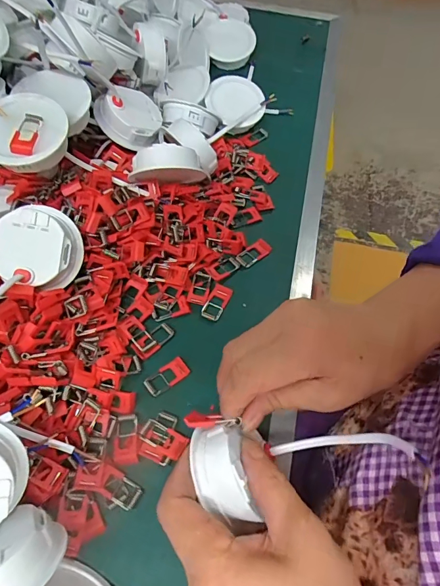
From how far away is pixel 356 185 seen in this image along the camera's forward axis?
1.556 m

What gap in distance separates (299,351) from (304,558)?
0.316ft

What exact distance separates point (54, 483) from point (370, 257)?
1.314 m

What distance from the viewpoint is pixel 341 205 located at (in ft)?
4.930

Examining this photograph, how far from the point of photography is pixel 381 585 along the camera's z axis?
25.2 centimetres

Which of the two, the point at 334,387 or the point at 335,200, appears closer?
the point at 334,387

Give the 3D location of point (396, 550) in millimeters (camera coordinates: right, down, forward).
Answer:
(113, 164, 250)

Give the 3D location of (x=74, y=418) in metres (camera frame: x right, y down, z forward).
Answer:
(-0.109, 0.095, 0.296)

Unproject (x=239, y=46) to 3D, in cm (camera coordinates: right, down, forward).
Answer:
(2.8, -35.1, 57.4)

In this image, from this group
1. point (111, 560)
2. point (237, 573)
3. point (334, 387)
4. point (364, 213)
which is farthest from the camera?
point (364, 213)

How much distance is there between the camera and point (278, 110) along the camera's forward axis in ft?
1.708

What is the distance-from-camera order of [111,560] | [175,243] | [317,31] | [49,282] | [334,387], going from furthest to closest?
[317,31] > [175,243] > [49,282] > [111,560] > [334,387]

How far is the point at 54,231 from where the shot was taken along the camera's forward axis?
12.15 inches

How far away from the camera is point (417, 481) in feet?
0.836

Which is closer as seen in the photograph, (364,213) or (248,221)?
(248,221)

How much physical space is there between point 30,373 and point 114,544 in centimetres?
13.3

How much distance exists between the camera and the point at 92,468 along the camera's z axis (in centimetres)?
28.6

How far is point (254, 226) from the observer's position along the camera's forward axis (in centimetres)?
42.1

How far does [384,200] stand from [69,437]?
1.520 m

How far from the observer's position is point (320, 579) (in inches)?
6.92

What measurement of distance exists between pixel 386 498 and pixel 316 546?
0.350ft

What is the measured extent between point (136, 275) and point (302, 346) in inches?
7.76

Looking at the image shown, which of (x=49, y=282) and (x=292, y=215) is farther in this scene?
(x=292, y=215)
